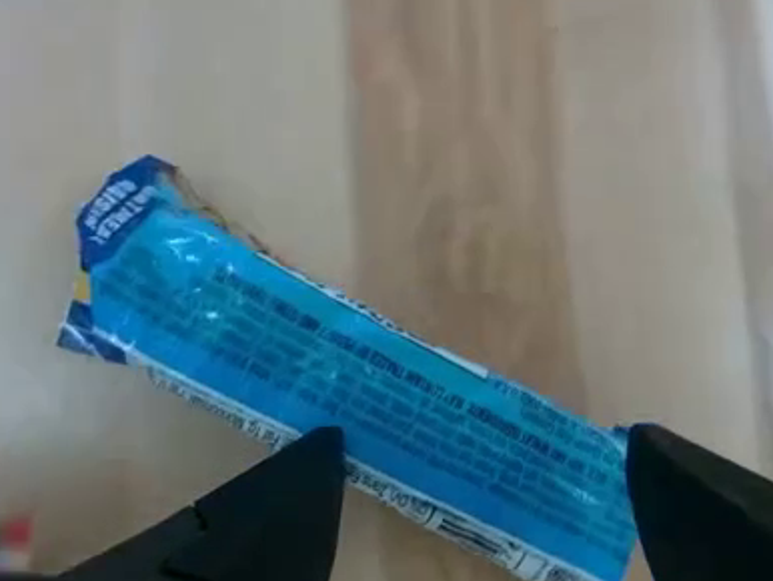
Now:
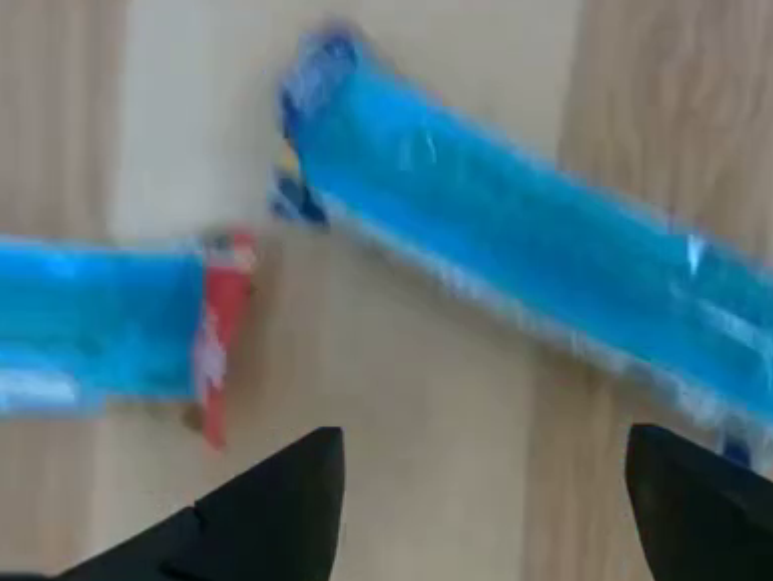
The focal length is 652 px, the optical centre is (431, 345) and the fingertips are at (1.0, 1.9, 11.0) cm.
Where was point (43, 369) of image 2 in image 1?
out of view
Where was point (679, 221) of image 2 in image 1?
[494, 372]
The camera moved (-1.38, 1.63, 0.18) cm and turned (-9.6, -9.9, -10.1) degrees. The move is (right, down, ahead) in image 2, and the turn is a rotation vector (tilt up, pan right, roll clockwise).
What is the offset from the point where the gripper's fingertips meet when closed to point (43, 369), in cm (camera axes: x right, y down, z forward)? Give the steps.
Match in image 1: out of view, so can't triangulate
Estimated depth: about 11.5 cm
Right of the camera = (x - centre x) * depth / focal length = (43 - 431) * 11.5 / 652 = -6.8 cm
Down from the camera = (y - centre y) * depth / focal length = (369 - 345) * 11.5 / 652 = 0.4 cm
From the fingertips = (right, down, depth) - fingertips = (-6.8, 0.4, 11.5) - (1.0, 1.9, 11.0) = (-7.8, -1.5, 0.5) cm
Between the fingers? no
